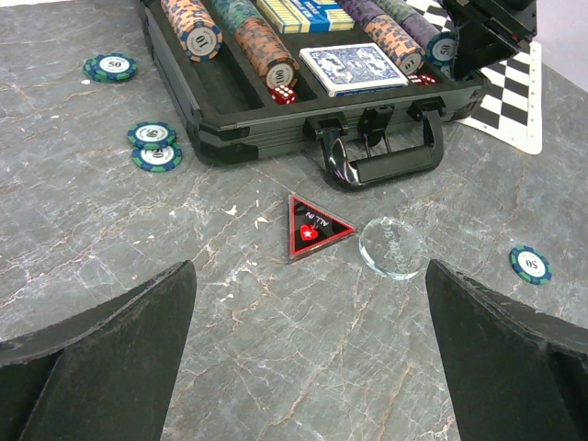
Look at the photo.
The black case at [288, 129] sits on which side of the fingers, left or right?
left
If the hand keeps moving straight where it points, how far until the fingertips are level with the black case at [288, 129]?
roughly 0.195 meters
